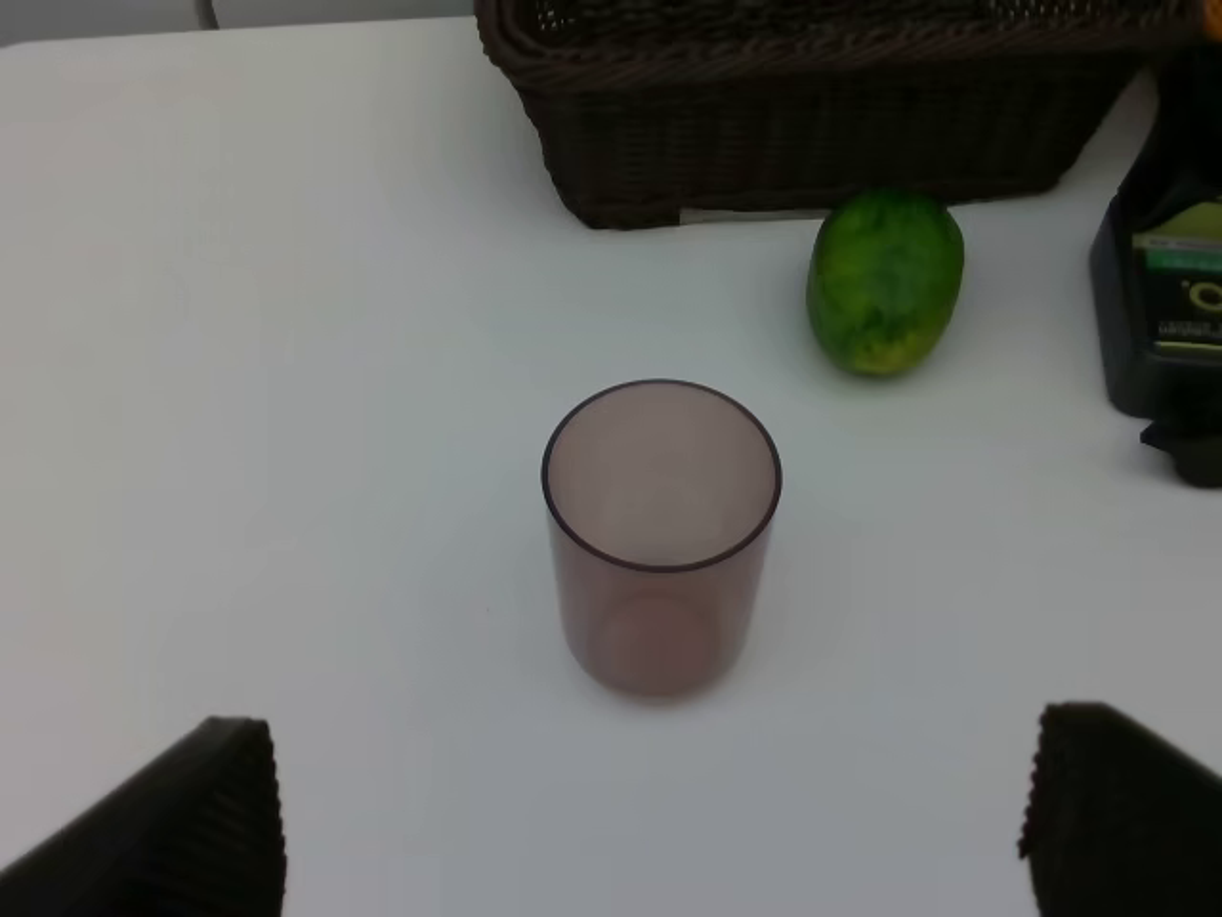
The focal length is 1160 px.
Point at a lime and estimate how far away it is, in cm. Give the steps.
Position in the image: (883, 281)
Opposite edges: (870, 377), (897, 192)
Span in the image = √((897 − 870)² + (377 − 192)²) = 187 px
Physical span ≈ 7.5 cm
Distance from the camera = focal length × physical span ÷ span in the image = 1160 × 7.5 ÷ 187 = 46.5 cm
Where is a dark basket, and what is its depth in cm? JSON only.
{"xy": [821, 115], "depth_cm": 49.9}
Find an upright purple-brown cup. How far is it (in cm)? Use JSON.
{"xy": [663, 537], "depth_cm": 38.9}
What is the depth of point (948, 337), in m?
0.504
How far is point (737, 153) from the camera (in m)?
0.515
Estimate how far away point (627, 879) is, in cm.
36.9
